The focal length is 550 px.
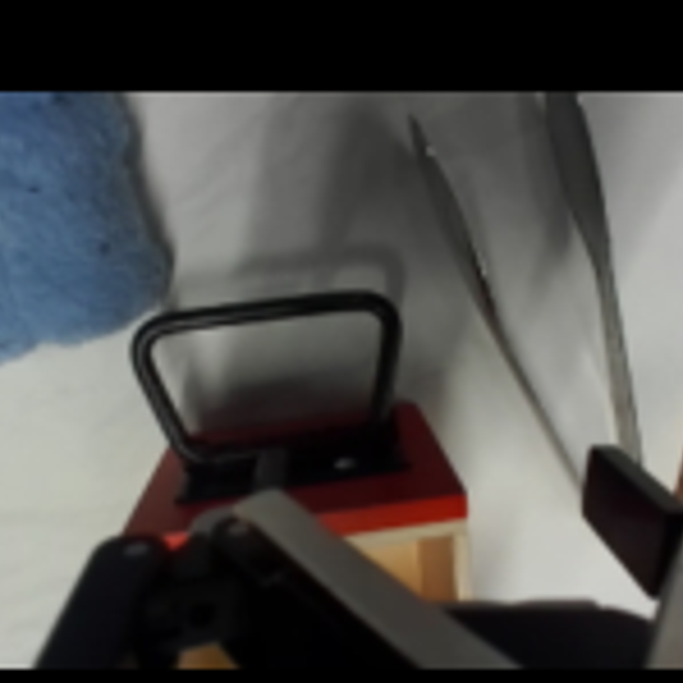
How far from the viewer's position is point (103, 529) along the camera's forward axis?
271 mm

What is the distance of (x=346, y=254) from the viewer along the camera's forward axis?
0.24 metres

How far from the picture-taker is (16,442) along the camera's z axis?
0.25 m

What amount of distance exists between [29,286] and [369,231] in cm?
12.8

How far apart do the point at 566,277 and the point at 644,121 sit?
6.5cm

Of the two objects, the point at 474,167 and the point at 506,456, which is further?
the point at 506,456

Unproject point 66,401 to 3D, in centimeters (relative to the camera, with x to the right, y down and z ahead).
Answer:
(-12.5, 2.7, 24.7)

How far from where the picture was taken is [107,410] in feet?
0.82

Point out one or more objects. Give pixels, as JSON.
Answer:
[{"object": "black wire handle", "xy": [277, 313]}]

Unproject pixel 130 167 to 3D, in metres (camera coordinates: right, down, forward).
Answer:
(-0.081, -0.067, 0.217)

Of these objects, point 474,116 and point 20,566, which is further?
point 20,566

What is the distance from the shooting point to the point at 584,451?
0.921 ft

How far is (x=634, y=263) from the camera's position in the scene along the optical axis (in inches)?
9.81

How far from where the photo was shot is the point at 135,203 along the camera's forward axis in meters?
0.20

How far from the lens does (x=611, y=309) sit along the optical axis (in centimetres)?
25.0

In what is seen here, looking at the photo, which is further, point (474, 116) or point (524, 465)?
point (524, 465)

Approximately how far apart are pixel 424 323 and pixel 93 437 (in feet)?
0.53

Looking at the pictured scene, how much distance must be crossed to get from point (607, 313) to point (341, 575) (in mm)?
211
